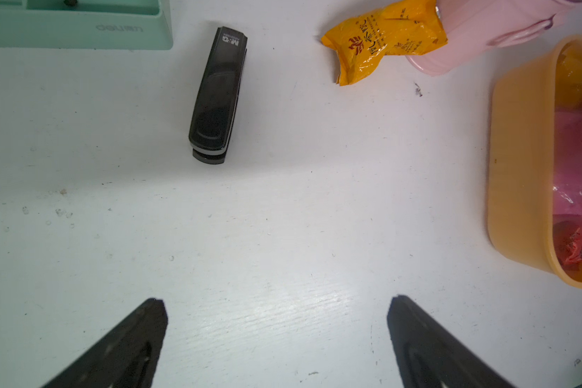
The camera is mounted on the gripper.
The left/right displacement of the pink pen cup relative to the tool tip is 175mm to the right.
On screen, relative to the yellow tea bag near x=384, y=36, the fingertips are lower.
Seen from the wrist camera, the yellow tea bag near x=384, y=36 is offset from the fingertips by 96mm to the right.
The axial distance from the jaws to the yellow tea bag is 184mm.
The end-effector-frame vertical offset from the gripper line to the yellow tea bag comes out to 96mm up.
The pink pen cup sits 200mm from the camera.
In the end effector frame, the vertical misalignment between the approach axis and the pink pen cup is 109mm up.
